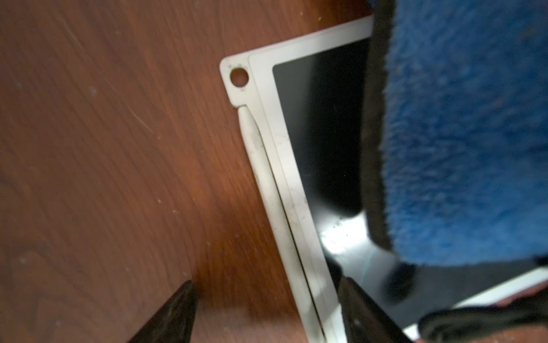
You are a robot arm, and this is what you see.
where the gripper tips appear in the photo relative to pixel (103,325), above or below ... above
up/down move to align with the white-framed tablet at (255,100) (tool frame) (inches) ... up by 3.0
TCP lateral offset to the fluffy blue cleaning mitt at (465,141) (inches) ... right by 2.2
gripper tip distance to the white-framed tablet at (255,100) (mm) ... 84
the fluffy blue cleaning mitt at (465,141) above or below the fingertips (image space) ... above
